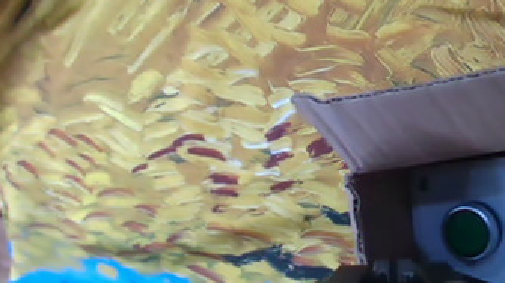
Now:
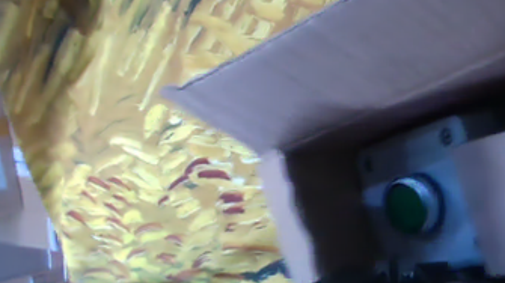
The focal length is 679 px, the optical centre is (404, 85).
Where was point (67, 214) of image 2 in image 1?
[16, 163]
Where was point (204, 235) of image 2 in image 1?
[184, 211]
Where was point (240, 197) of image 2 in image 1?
[234, 180]
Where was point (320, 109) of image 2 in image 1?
[443, 142]
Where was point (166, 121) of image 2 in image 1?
[159, 89]
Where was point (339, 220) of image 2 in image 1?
[395, 235]
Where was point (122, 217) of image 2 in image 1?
[85, 177]
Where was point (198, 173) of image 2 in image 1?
[188, 148]
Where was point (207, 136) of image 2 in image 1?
[207, 113]
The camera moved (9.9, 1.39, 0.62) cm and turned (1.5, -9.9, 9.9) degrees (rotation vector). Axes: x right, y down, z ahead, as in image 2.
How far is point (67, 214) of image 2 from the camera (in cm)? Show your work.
Match in image 1: (16, 163)
Lens distortion: small
Without the rotation = (16, 163) rotated by (-1.5, 9.9, -9.9) degrees = (176, 226)
Parallax in x = 176 - 67 = 109 px
Pixels from centre = 176 - 404 = -228 px
Depth = (focal length · move right - pixels from centre · move ahead) / parallax = (679 · 9.9 - (-228) · 0.62) / 109 = (6722.1 - (-141.36)) / 109 = 6863.46 / 109 = 63.0 cm
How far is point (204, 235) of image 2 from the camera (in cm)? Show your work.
Match in image 1: (184, 211)
Lens distortion: small
Without the rotation = (184, 211) rotated by (-1.5, 9.9, -9.9) degrees = (332, 249)
Parallax in x = 332 - 204 = 128 px
Pixels from centre = 332 - 404 = -72 px
Depth = (focal length · move right - pixels from centre · move ahead) / parallax = (679 · 9.9 - (-72) · 0.62) / 128 = (6722.1 - (-44.64)) / 128 = 6766.74 / 128 = 52.9 cm
